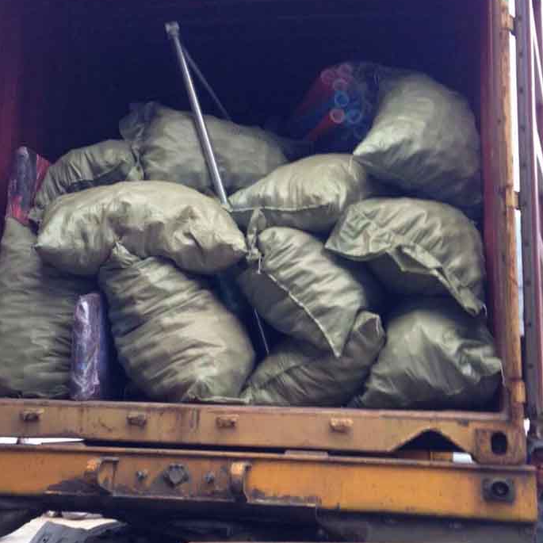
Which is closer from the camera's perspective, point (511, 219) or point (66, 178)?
point (511, 219)

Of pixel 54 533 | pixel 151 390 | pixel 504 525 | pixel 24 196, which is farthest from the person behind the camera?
pixel 54 533

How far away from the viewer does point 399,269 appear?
2648 mm

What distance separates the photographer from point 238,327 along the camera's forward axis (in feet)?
9.28

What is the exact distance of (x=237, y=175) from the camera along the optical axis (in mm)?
3336

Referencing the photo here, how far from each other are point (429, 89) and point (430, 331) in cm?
98

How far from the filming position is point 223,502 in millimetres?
2347

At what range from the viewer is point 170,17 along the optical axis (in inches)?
154

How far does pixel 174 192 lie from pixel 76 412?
0.82 metres

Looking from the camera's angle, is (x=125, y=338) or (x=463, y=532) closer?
(x=463, y=532)

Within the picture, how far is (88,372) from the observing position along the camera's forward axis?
2.72m

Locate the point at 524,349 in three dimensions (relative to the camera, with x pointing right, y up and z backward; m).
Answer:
(0.70, -0.21, -2.39)

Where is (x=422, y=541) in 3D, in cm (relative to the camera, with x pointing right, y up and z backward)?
(39, -70, -226)

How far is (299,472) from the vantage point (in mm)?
2320

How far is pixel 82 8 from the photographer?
3.81 meters

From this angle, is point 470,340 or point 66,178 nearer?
point 470,340

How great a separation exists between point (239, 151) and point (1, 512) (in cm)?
159

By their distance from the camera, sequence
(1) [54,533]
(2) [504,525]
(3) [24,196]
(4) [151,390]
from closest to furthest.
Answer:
(2) [504,525] → (4) [151,390] → (3) [24,196] → (1) [54,533]

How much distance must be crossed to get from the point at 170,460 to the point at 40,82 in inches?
73.3

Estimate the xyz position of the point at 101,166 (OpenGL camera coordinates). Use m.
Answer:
(-0.64, 0.40, -3.25)

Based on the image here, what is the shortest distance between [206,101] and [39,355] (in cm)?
170

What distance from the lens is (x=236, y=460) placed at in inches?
93.0

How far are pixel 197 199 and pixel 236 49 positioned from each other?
140 cm
